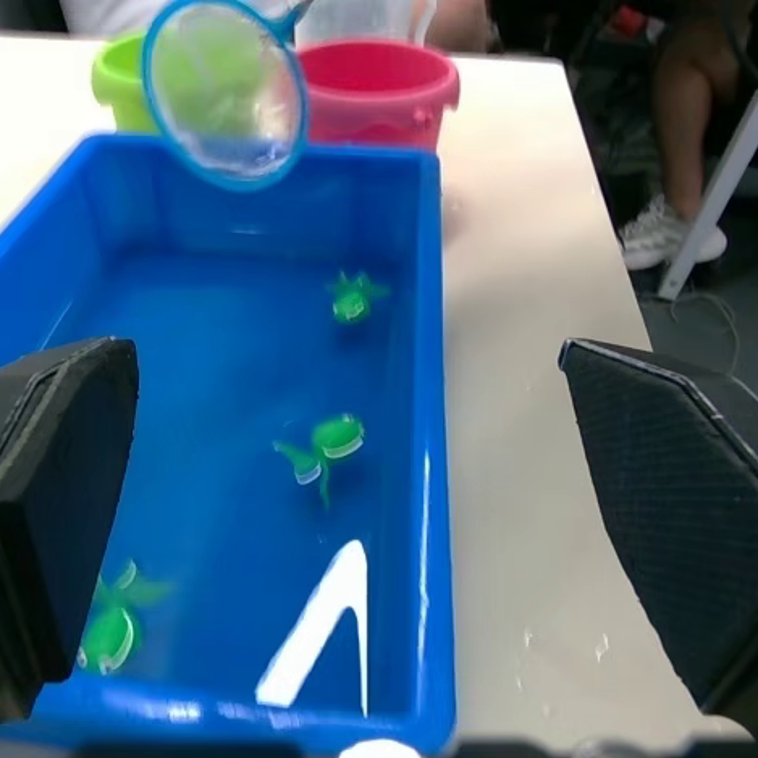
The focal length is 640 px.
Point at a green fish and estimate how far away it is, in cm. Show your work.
Location: (336, 437)
Endpoints: (296, 479), (363, 431)
Size in the image = √((363 − 296)² + (479 − 431)²) = 82 px
Actual size ≈ 3.4 cm
Distance from the camera = focal length × actual size / size in the image = 640 × 3.4 / 82 = 26.5 cm
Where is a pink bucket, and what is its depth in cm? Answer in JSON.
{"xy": [388, 73], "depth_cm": 42.6}
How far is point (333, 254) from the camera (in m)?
0.36
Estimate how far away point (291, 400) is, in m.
0.30
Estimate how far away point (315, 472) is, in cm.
25.9
